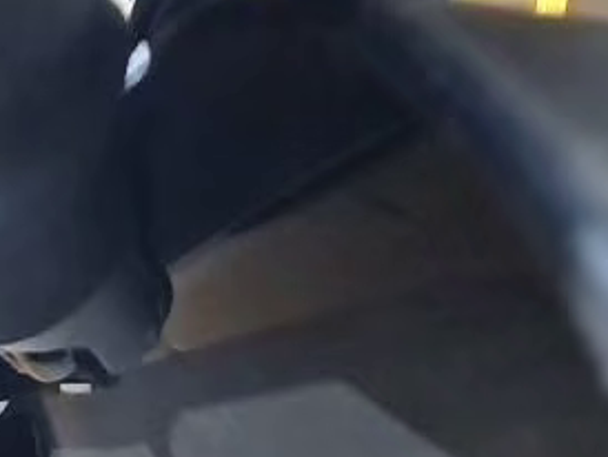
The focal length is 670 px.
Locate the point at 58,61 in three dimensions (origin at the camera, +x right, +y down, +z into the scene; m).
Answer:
(-0.024, -0.017, 0.064)

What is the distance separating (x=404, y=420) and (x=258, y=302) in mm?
28

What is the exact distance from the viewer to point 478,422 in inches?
4.16

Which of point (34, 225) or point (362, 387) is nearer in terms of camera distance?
point (34, 225)

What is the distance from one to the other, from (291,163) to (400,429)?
4.5 centimetres

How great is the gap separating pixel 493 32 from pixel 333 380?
52mm

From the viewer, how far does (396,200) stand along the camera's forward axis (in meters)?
0.095

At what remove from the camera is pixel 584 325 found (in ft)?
0.276

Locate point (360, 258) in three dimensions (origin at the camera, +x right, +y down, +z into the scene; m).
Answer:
(0.007, 0.004, 0.098)

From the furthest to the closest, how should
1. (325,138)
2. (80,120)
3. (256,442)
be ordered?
(256,442)
(325,138)
(80,120)

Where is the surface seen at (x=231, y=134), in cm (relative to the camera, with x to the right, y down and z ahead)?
(-1.0, -1.2, 9.1)

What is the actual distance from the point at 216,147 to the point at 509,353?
0.149 ft

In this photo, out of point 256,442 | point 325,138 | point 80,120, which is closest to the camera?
point 80,120

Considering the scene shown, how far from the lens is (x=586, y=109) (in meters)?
0.086

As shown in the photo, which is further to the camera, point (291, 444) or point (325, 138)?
point (291, 444)

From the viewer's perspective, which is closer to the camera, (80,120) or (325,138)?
(80,120)

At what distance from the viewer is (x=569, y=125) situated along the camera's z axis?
0.278ft

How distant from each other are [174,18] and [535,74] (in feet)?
0.139

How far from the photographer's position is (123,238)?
8.7 centimetres

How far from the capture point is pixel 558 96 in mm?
86

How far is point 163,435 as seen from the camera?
0.110 m

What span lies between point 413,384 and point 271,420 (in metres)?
0.023

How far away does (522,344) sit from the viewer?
9.3cm
